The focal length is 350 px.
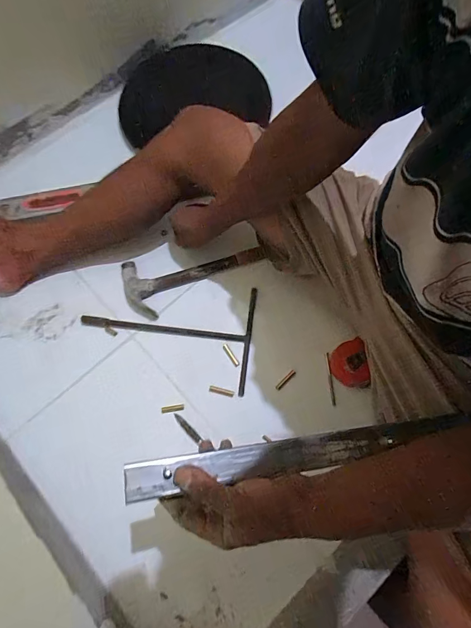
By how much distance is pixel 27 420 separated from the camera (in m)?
0.571

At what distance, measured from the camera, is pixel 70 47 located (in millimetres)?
670

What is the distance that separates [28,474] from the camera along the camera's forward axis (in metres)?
0.537

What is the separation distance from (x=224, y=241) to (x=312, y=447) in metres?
0.402

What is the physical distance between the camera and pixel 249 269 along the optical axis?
65.9 cm

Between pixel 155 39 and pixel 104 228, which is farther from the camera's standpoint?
pixel 155 39

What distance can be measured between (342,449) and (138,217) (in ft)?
1.715

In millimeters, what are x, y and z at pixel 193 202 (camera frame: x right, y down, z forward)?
(-77, -205, 642)

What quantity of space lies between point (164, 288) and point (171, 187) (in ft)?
0.599

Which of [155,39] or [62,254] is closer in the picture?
[62,254]

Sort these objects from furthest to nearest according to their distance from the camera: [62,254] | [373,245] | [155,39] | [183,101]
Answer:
1. [183,101]
2. [155,39]
3. [62,254]
4. [373,245]

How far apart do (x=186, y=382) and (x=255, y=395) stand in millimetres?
118

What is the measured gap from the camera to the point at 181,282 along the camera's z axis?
0.656m

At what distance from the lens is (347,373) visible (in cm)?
57.1

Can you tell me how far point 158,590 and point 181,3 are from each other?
108.5 centimetres

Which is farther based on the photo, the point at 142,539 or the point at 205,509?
the point at 142,539

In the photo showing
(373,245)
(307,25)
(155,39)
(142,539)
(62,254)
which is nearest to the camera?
(307,25)

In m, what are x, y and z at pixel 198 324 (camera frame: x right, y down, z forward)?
(-0.066, 0.018, 0.626)

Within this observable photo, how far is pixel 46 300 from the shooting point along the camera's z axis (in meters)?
0.651

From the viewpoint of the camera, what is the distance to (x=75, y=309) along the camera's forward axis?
64.1 cm

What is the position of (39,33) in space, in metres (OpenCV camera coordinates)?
(-0.341, -0.490, 0.610)

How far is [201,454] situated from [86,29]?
757 mm

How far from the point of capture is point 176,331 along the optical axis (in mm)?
622
